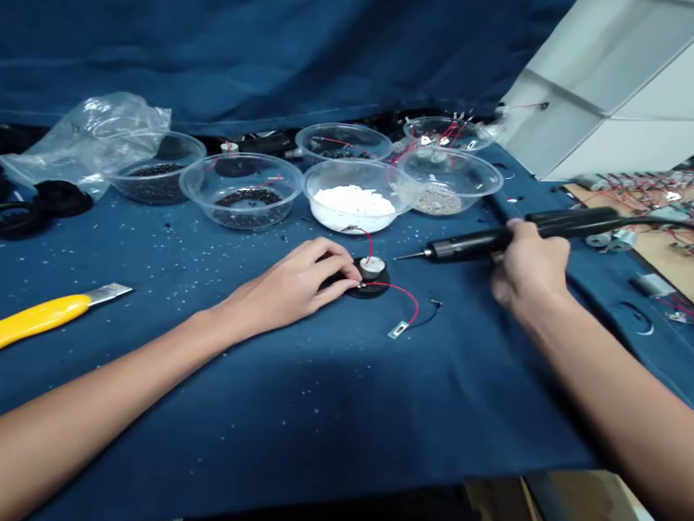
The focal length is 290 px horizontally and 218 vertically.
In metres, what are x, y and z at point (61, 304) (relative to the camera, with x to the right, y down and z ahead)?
(-0.254, 0.053, 0.234)

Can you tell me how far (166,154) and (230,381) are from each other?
16.76 inches

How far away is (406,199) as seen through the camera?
0.429 m

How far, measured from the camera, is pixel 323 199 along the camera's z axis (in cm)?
39.4

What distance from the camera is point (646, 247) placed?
44.8 centimetres

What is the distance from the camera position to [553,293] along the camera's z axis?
25.1cm

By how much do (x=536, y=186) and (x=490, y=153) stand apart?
12.8 centimetres

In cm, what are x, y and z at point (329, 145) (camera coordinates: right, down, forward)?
(-3.3, -26.6, 51.7)

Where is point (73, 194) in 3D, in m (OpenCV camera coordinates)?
(-0.339, -0.109, 0.331)

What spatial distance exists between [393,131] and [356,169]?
225mm

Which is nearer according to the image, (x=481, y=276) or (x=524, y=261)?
(x=524, y=261)

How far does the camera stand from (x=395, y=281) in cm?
34.2

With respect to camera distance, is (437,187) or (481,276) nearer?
(481,276)

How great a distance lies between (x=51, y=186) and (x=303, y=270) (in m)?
0.349

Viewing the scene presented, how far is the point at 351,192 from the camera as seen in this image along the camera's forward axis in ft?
1.350

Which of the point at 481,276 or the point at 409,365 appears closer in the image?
the point at 409,365

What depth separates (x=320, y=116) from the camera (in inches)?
18.44

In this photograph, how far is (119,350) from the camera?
0.772 ft

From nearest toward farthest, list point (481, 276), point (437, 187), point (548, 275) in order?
point (548, 275) → point (481, 276) → point (437, 187)

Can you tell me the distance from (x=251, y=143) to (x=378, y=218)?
0.865 feet

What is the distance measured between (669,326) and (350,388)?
37.2 cm

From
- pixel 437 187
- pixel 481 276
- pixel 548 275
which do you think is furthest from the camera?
pixel 437 187

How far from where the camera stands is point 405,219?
0.410m
